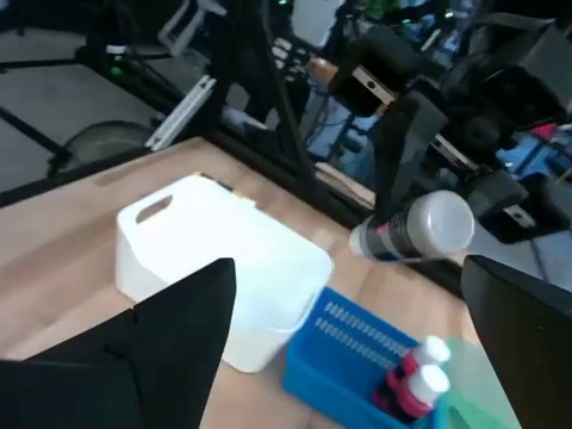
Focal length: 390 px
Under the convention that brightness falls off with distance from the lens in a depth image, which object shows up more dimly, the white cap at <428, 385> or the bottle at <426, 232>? The white cap.
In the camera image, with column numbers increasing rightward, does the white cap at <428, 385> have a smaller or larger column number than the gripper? Larger.
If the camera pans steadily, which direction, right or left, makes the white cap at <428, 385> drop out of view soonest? Left.
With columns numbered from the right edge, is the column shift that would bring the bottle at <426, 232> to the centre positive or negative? Positive.
